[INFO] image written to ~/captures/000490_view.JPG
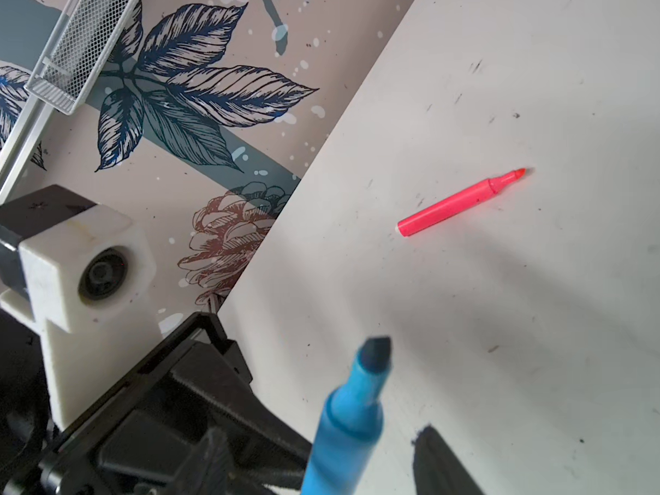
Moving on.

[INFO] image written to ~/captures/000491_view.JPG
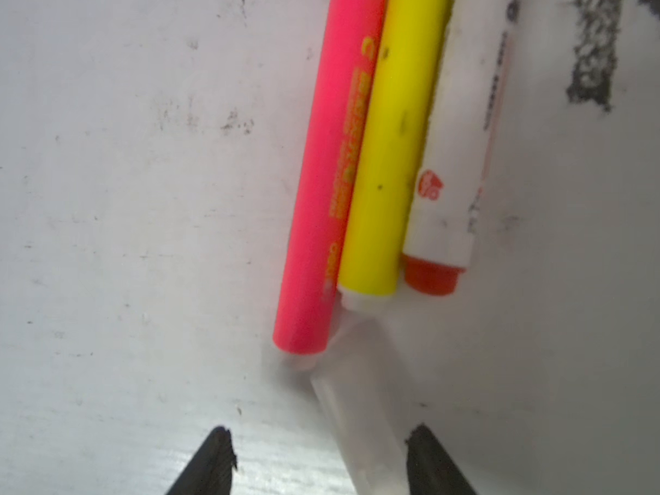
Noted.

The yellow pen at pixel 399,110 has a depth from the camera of 3.5 inches.
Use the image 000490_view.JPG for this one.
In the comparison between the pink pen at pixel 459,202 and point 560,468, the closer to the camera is point 560,468.
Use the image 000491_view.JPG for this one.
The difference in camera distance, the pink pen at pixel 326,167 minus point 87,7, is -1.2 inches.
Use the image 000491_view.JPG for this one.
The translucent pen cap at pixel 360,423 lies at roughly 4.3 inches from the camera.
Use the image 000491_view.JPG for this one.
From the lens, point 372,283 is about 3.7 inches away.
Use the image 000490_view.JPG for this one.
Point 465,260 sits 12.0 inches from the camera.
